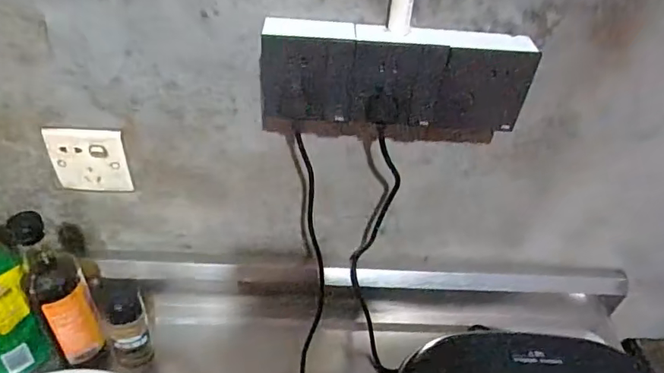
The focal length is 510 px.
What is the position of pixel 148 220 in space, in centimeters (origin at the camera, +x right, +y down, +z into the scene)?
(-24.4, 4.5, 67.7)

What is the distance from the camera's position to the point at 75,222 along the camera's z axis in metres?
0.673

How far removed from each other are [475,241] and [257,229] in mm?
304

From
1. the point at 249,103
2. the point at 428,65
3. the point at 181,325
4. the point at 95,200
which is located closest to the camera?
the point at 428,65

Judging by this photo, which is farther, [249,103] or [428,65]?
[249,103]

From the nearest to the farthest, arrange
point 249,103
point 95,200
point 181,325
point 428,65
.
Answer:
point 428,65 → point 249,103 → point 95,200 → point 181,325

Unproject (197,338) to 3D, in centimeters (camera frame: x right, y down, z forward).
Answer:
(-19.6, 22.2, 74.3)

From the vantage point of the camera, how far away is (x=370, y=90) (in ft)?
1.621

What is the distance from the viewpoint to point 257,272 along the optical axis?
75.4cm

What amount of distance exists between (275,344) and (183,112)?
0.391 meters

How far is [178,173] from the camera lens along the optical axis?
0.618 meters

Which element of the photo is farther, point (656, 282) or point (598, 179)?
point (656, 282)

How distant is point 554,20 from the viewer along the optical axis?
487 mm

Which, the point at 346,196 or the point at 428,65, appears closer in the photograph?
the point at 428,65

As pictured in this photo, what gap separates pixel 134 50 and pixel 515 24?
0.375 metres

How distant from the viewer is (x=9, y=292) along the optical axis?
569 millimetres

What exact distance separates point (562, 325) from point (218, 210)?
55.1 centimetres

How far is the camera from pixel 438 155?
608 millimetres

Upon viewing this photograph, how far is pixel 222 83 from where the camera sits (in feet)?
1.762

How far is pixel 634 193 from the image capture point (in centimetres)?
70.1

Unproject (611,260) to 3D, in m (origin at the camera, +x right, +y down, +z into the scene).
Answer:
(0.421, 0.111, 0.765)

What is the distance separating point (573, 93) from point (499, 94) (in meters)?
0.103

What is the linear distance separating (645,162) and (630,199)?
2.64 inches
